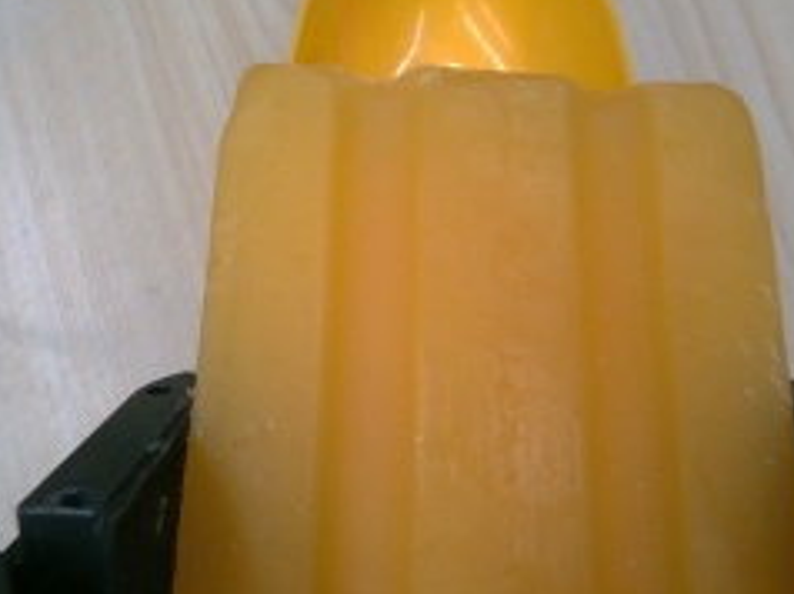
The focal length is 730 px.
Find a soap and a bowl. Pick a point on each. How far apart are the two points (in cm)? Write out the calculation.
Soap: pixel (488, 425), depth: about 7.7 cm
Bowl: pixel (462, 18), depth: about 17.0 cm
Gap across the image: about 8.7 cm
Depth gap = 17.0 - 7.7 = 9.3 cm
Straight-line distance = sqrt(gap across the image^2 + depth gap^2) = sqrt(8.7^2 + 9.3^2) = 12.7 cm
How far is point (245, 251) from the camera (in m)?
0.08
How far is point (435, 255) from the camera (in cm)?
8.1
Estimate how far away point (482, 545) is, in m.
0.07
